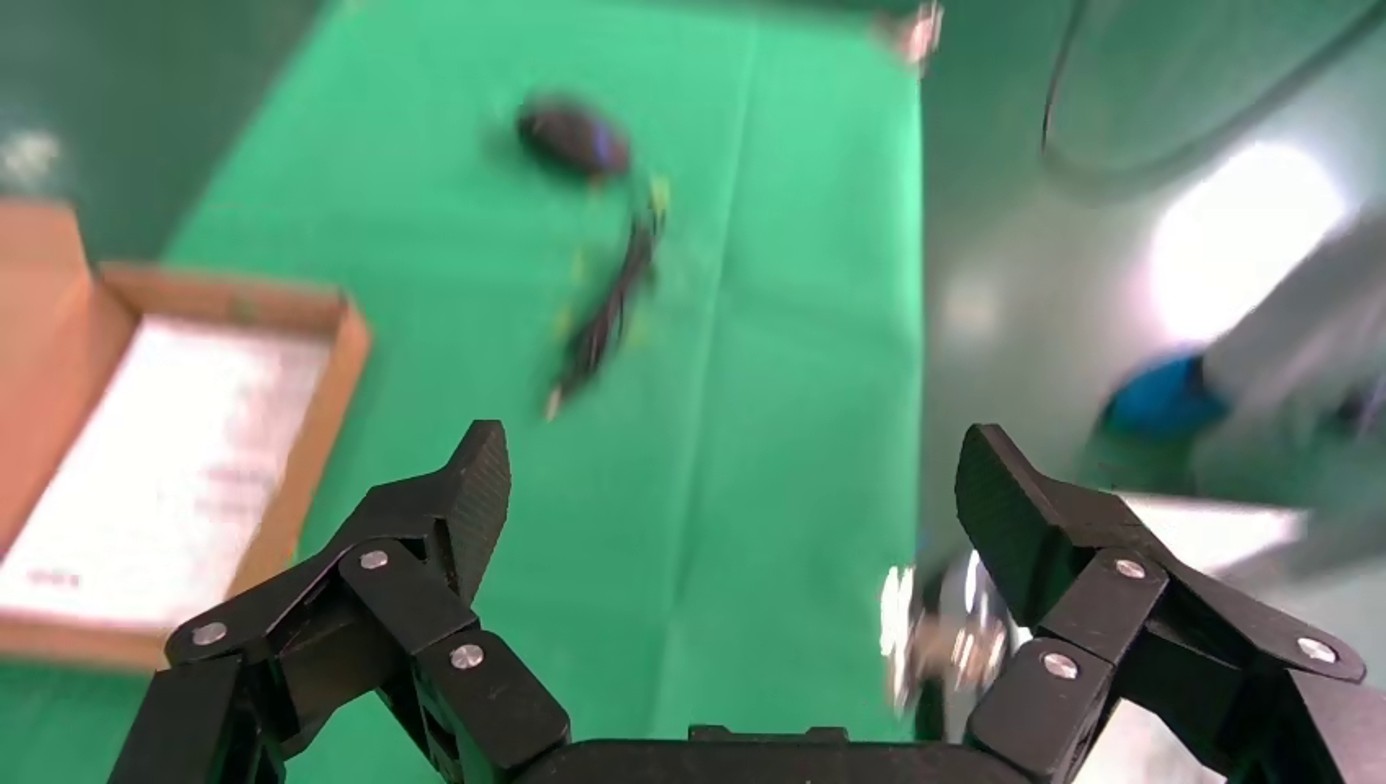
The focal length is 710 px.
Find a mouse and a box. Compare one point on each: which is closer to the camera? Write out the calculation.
Mouse: at (569, 134), depth ≈ 58.1 cm
Box: at (223, 343), depth ≈ 48.8 cm
Comparison: 48.8 < 58.1
Answer: box
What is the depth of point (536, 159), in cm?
59.7
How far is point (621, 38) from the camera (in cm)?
67.9
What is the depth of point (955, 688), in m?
0.42
